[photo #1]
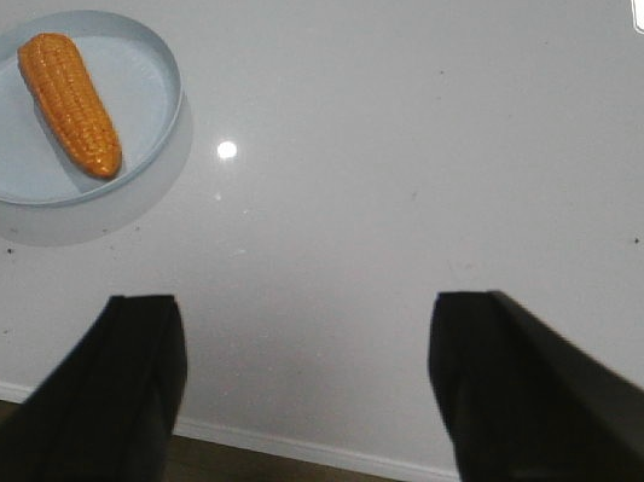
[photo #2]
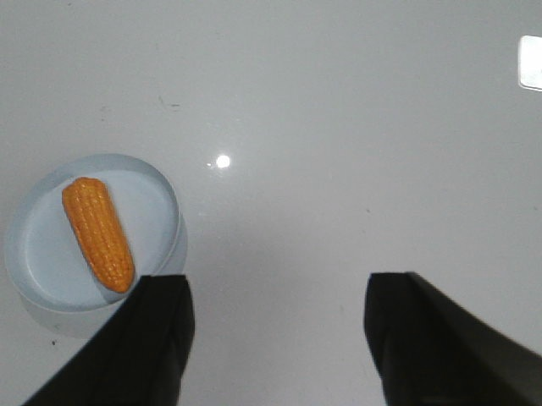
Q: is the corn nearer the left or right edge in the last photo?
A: left
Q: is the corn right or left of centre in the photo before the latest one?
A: left
